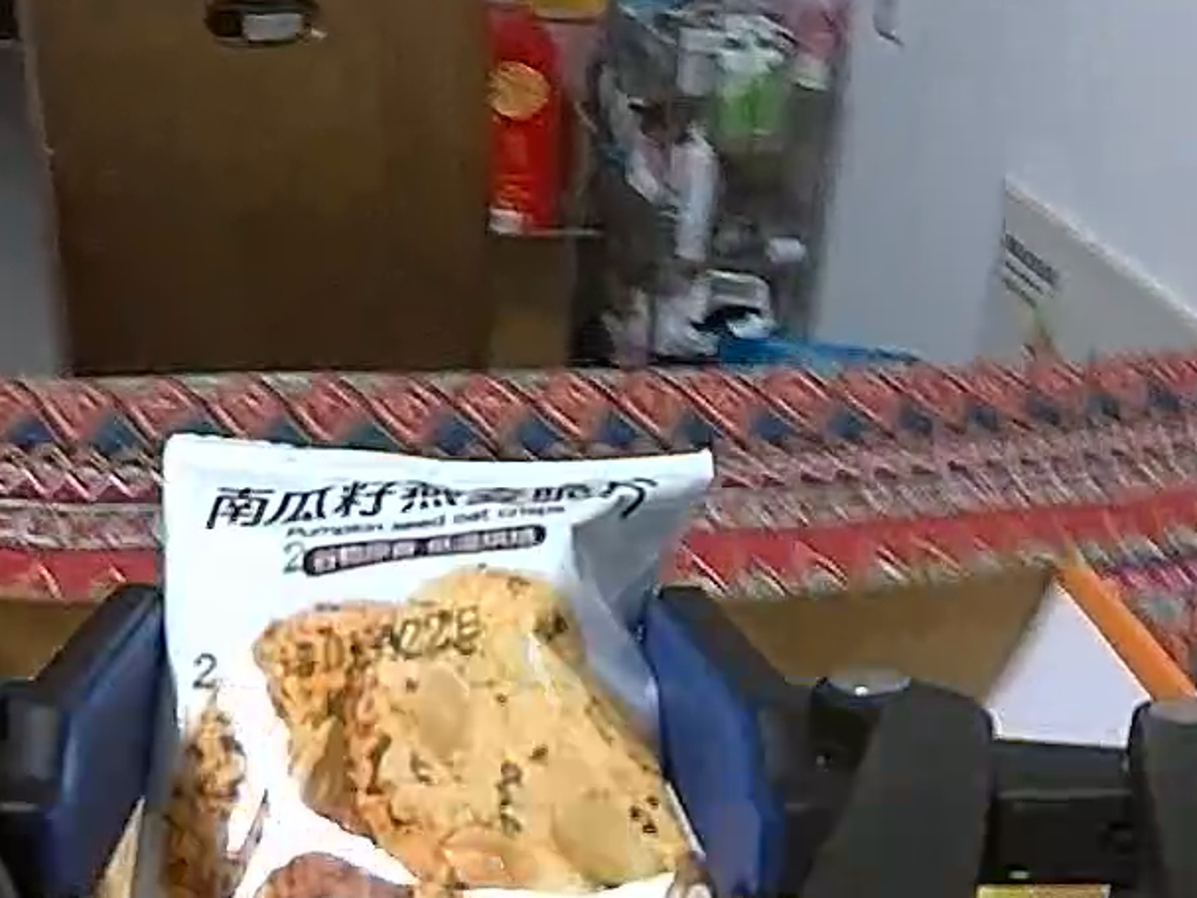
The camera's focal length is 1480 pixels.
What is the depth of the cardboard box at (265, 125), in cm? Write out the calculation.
True size: about 36.5 cm
Edge pixels: (37, 130), (485, 122)
Apparent size = sqrt((485 - 37)^2 + (130 - 122)^2) = 448 px
Distance = focal length * true size / apparent size = 1480 * 36.5 / 448 = 120.6 cm
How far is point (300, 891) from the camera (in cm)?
11.9
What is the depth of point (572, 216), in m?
2.024
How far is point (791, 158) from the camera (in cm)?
212.2
